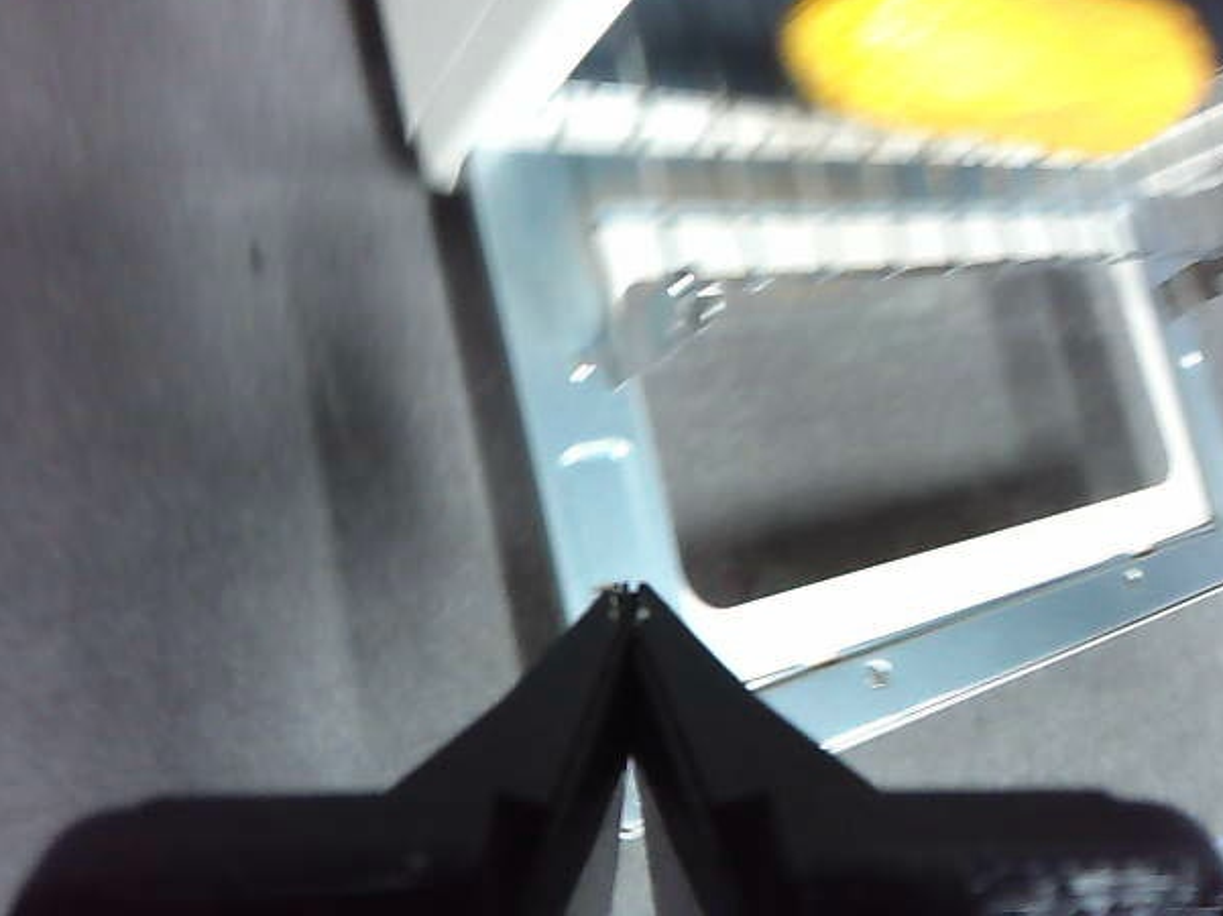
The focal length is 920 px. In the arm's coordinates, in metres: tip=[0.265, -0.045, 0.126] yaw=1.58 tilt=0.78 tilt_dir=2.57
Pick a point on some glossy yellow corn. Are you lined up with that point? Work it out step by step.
Glossy yellow corn: at (1075, 62)
Going straight down, the gripper lands at: (397, 668)
Offset right in the picture ≈ 0.138 m
Offset up in the picture ≈ 0.150 m
Picture right, in the arm's axes = (cos(yaw), sin(yaw)) = (cos(1.58), sin(1.58)) = (-0.009, 1.000)
Picture up, in the arm's axes = (-sin(yaw), cos(yaw)) = (-1.000, -0.009)
Move = offset right · picture right + offset up · picture up = 0.138 · (-0.009, 1.000) + 0.150 · (-1.000, -0.009) = (-0.151, 0.137) m
Goal = tip + move = (0.265, -0.045) + (-0.151, 0.137) = (0.114, 0.092) m
Length of the move = √((-0.151)² + 0.137²) = 0.204 m
Lined up (within 0.02 m)? 0.204 ≥ 0.02, so no
